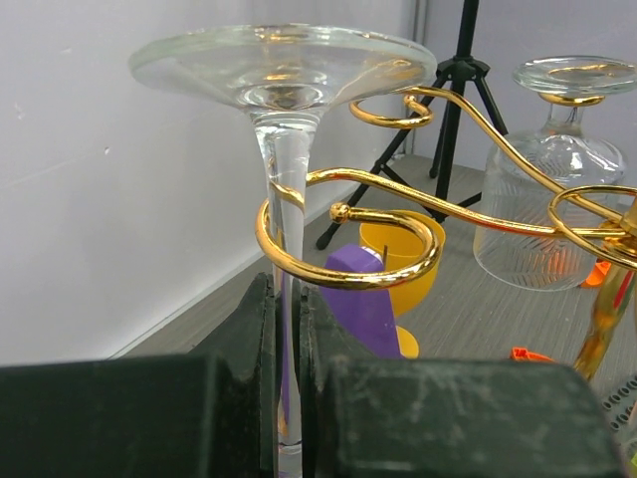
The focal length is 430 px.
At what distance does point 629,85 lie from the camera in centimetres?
20.1

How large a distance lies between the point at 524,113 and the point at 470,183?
6.76 inches

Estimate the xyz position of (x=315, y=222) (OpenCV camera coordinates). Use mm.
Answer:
(-7, -29, 763)

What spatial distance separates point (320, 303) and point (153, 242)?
18.30 inches

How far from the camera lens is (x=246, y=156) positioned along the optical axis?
2.048 ft

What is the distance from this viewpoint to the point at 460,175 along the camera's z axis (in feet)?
2.99

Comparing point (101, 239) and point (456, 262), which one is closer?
point (101, 239)

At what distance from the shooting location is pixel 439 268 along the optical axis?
2.125ft

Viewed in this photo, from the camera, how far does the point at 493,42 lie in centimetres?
84.1

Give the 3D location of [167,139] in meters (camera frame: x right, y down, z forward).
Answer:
(-0.181, -0.118, 0.507)

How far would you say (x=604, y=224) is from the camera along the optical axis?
15.7 centimetres

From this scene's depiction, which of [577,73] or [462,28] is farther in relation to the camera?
[462,28]

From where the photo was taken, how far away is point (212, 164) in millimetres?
574

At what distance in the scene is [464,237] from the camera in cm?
71.4

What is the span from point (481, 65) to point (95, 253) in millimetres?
535

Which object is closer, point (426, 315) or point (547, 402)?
point (547, 402)

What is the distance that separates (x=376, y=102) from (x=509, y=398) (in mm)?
912
